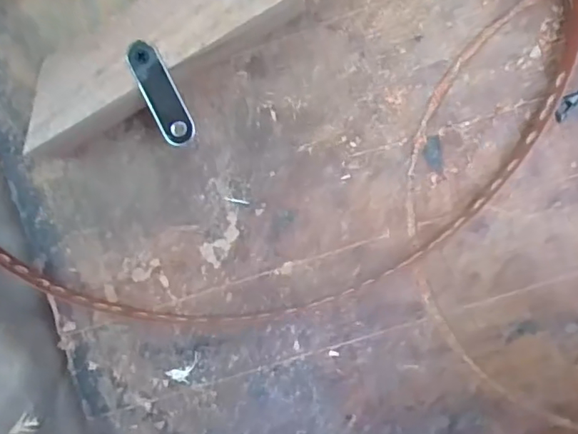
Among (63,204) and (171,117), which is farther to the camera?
(63,204)

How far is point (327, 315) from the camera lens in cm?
32.0

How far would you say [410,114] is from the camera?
30.7cm

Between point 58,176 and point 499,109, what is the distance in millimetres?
254

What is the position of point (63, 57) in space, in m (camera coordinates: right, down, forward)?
(-0.115, -0.081, 0.281)

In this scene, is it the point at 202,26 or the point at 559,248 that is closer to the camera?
the point at 202,26

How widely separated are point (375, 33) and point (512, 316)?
176 mm

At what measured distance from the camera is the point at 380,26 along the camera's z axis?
304 mm

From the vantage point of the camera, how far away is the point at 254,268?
0.320 m

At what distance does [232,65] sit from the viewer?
0.312 meters

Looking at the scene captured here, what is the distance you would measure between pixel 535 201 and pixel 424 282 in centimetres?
7.5

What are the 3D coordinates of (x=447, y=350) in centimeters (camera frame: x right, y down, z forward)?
(9.1, 7.6, 31.6)

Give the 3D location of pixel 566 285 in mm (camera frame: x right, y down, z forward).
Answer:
(154, 38, 307)

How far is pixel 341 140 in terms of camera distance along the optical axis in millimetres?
311

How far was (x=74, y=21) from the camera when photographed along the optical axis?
1.039 ft

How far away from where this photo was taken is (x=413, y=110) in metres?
0.307

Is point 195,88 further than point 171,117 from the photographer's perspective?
Yes

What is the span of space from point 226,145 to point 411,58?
11.4cm

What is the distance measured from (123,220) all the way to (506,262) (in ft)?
0.724

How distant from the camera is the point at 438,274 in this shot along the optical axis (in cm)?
31.5

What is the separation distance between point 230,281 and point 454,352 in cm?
13.5
